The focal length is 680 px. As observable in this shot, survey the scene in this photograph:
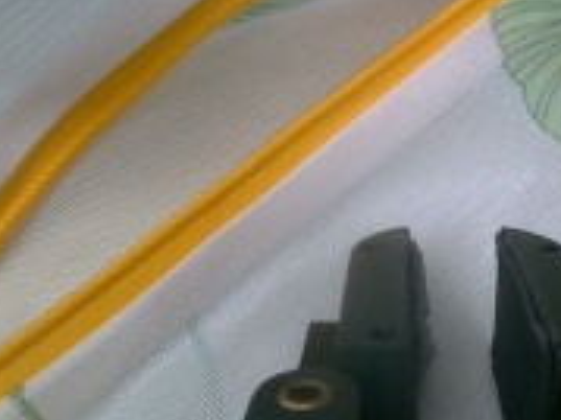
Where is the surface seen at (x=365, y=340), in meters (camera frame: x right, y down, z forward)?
(0.010, 0.015, 0.077)

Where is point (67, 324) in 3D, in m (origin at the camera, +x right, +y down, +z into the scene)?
(-0.029, 0.016, 0.100)

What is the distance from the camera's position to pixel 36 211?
127 mm

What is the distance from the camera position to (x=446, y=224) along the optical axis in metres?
0.114

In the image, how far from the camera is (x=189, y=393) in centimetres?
9.8

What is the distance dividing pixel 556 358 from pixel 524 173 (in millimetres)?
56

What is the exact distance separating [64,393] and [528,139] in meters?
0.089

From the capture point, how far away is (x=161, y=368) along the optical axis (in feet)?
0.330

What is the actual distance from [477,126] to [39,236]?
8.0cm

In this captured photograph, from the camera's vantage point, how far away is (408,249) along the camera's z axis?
0.099 meters

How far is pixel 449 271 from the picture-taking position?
10.7 centimetres

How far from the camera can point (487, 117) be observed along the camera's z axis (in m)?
0.125

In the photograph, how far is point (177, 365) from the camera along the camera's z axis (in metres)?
0.100

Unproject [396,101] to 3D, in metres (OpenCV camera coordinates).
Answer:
(0.021, -0.019, 0.121)

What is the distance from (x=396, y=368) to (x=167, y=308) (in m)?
0.044

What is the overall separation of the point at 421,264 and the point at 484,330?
0.014 m

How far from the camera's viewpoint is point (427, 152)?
12.1 cm

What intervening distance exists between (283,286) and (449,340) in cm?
2.9

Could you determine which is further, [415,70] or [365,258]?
[415,70]
